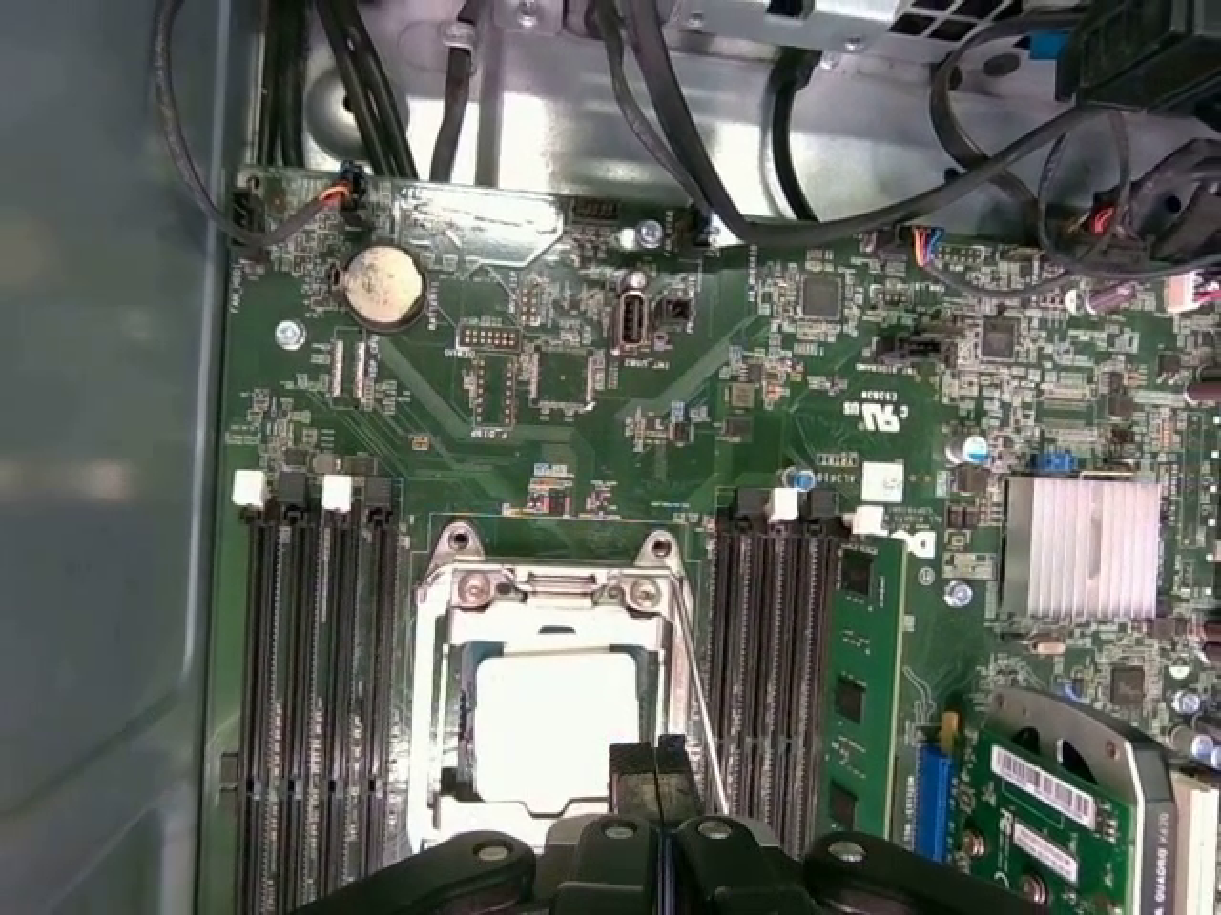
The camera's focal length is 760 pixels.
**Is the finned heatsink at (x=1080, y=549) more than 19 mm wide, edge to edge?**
Yep.

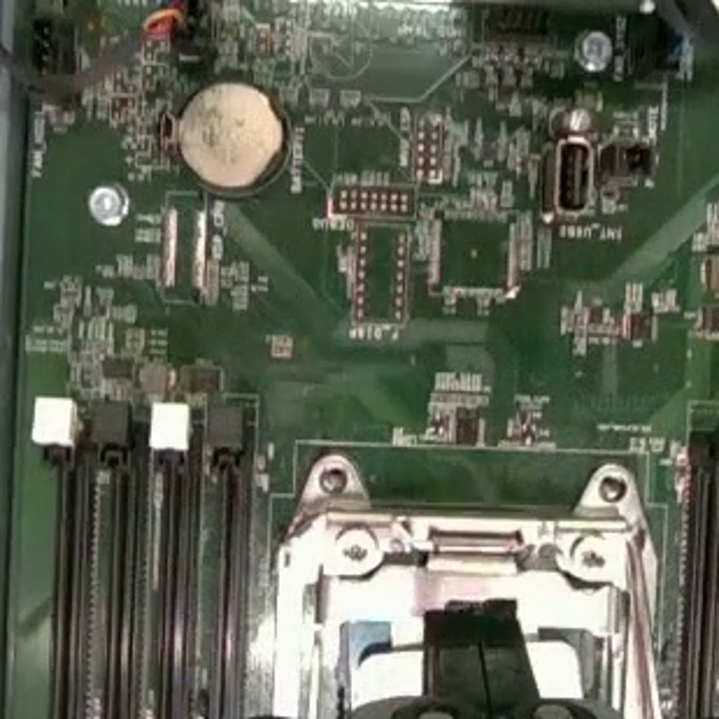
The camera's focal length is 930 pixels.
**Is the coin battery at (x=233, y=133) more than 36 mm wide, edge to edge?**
Nope.

